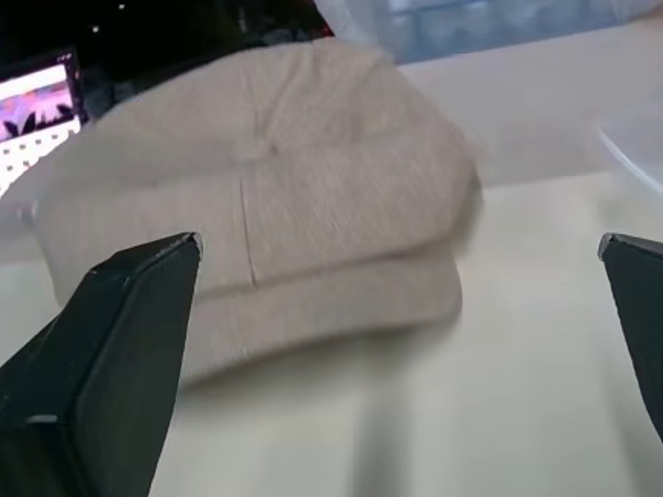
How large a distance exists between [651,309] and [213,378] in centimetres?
16.6

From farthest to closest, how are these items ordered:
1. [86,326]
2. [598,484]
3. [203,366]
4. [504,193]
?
[504,193] → [203,366] → [598,484] → [86,326]

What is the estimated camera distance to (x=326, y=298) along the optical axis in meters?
0.218

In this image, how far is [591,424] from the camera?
0.550 ft

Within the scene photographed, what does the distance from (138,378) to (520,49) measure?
45.8 cm

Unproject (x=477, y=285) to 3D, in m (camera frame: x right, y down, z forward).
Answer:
(0.056, 0.014, 0.232)

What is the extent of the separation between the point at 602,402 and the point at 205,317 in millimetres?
133

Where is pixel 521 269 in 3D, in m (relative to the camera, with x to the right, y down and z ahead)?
(0.074, 0.008, 0.234)

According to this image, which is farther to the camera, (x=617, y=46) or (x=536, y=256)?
(x=617, y=46)

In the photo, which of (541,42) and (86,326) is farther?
(541,42)

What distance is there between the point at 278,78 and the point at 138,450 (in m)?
0.298

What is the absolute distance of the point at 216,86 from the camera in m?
0.355

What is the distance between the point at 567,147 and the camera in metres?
0.309

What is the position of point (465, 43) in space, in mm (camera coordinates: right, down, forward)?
(110, -170, 489)

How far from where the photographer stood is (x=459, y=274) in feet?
0.789

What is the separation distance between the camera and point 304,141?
312 mm

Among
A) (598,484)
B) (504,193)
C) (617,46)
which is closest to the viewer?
(598,484)

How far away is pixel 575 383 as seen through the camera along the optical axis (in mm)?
182

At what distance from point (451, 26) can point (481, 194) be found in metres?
0.251

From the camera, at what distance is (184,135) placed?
0.341 m

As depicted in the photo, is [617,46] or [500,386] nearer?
[500,386]

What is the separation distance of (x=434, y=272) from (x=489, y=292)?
23 mm

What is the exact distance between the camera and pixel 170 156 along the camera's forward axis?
0.329 meters
